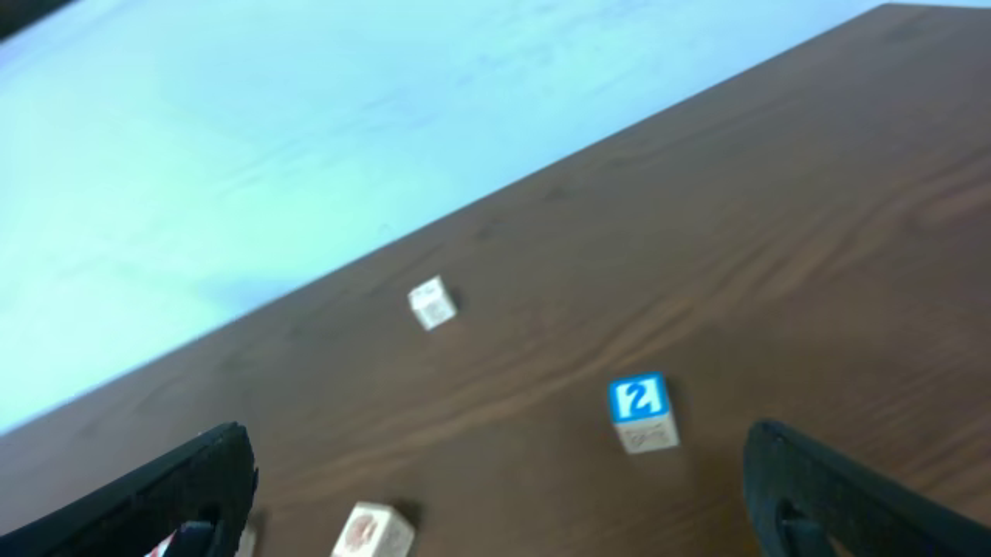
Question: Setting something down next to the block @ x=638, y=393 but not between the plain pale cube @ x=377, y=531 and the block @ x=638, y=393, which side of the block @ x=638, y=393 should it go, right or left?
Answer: Right.

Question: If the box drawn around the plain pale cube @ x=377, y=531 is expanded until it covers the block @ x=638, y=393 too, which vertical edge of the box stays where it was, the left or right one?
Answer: Left.

